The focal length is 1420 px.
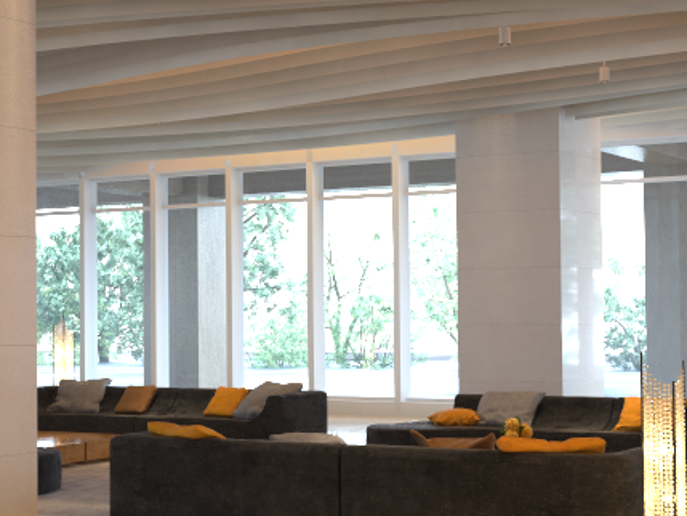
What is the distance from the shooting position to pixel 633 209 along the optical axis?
57.6 feet

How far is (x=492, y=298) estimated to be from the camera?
15.6 meters

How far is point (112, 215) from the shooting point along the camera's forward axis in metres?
21.9

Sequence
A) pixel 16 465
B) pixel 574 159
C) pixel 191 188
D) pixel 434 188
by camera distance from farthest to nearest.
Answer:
pixel 191 188 → pixel 434 188 → pixel 574 159 → pixel 16 465

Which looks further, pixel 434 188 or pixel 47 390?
pixel 434 188

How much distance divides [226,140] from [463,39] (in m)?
5.91

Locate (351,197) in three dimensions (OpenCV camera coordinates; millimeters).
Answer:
(115, -826, 19591)

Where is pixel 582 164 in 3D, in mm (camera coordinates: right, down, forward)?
(2668, -1046, 15789)

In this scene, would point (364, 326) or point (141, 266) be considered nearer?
point (364, 326)

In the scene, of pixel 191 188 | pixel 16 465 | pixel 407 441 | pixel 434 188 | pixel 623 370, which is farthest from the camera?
pixel 191 188

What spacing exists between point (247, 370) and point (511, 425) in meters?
10.0

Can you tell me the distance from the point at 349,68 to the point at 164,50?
6.51 ft

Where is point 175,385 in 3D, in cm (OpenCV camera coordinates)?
(-249, 189, 2118)

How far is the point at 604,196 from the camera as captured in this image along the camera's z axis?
58.3 feet

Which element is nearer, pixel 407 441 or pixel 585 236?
pixel 407 441

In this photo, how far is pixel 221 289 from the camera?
20.8 m

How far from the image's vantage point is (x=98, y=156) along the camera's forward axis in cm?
1953

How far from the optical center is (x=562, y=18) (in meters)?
10.2

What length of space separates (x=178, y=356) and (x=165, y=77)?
7170mm

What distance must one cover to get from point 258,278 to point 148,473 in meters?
10.9

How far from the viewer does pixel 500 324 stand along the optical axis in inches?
612

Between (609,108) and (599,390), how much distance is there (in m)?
3.30

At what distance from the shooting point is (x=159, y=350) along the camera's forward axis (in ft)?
69.4
